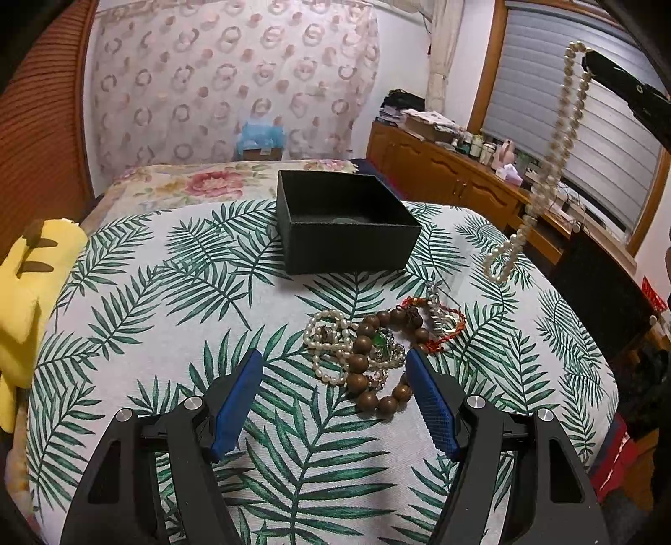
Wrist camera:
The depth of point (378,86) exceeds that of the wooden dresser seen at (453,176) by 13.9 in.
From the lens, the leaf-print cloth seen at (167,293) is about 7.7 in away.
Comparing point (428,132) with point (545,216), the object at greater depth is point (428,132).
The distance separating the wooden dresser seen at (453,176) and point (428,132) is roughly 16.2 in.
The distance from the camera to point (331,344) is 7.3 in.
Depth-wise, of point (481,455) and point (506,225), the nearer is point (481,455).
